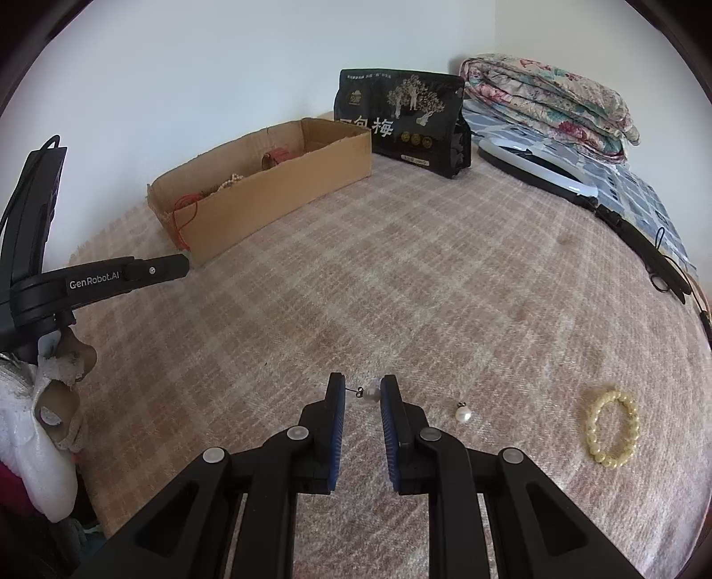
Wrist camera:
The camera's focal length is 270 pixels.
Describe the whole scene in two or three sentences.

Black gripper jaws point into the view from the bottom, over a pinkish-beige checked cloth with small pearl pieces and a beaded bracelet lying on it. Towards the back are an open brown box, a black printed bag, folded floral fabric and a ring-shaped white and black device. On the left, a gloved hand is beside another black device labelled GenRobot.AI.

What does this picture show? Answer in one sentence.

A black two-fingered gripper reaches over a checked, cloth-covered surface with small pearl jewellery, an open box and a black bag on it.

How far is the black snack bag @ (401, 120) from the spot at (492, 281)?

28.4 centimetres.

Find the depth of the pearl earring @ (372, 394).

15.1 centimetres.

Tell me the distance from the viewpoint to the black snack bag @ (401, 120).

32.7 centimetres.

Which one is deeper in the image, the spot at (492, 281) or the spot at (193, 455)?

The spot at (492, 281).

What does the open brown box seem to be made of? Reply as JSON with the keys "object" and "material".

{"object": "open brown box", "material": "cardboard"}

